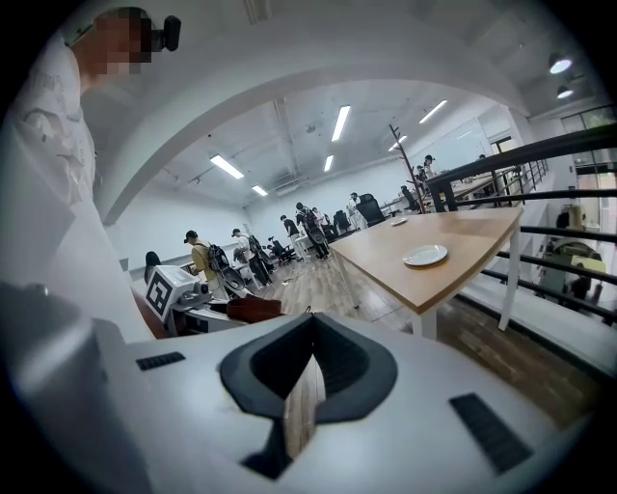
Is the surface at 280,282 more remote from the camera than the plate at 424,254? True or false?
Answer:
True.
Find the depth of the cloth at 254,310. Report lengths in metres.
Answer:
0.198
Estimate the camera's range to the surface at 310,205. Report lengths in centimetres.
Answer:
508.6
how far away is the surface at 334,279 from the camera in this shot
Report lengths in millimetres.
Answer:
2515
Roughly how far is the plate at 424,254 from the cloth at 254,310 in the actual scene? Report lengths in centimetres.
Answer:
54.6
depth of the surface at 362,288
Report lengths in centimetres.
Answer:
181.4
